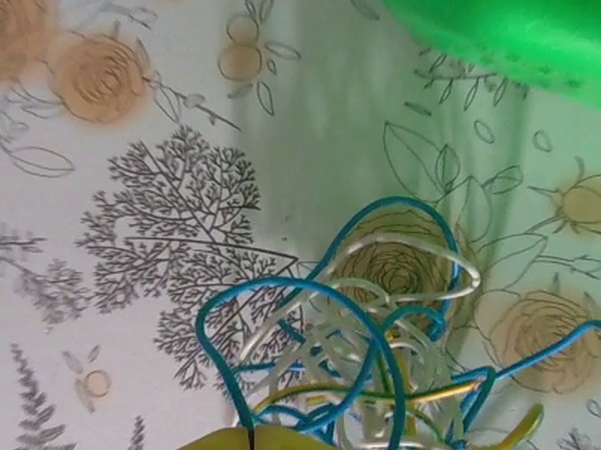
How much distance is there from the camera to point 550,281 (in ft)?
0.53

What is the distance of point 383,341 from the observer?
0.14 m

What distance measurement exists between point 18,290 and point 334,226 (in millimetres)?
95

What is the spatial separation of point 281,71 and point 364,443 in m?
0.10

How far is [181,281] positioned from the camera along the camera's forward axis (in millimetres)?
165

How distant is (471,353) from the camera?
0.16 metres

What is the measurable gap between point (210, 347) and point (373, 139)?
73 millimetres

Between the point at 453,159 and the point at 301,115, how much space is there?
0.04 meters

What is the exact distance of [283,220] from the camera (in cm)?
16.6

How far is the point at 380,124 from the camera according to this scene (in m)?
0.17

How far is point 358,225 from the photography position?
16.5cm

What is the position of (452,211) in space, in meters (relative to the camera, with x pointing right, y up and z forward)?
(0.041, 0.004, 0.165)

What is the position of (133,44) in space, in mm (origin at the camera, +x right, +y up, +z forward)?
(-50, 54, 172)

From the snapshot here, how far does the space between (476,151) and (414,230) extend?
0.090 ft

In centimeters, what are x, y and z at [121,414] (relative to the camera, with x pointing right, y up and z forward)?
(-5.1, -5.4, 16.2)

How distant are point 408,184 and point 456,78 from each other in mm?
33

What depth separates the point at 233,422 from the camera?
0.16 meters

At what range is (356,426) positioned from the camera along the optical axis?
0.16m
